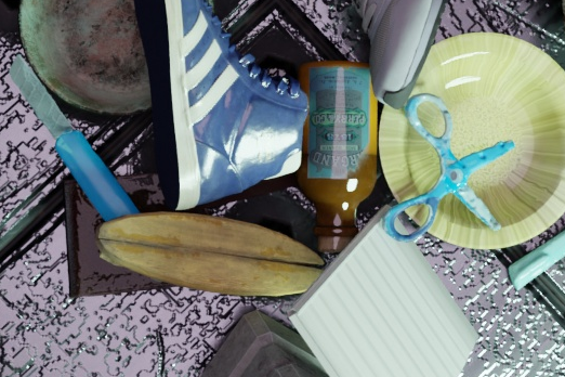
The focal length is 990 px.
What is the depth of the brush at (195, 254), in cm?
80.2
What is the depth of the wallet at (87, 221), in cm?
82.6
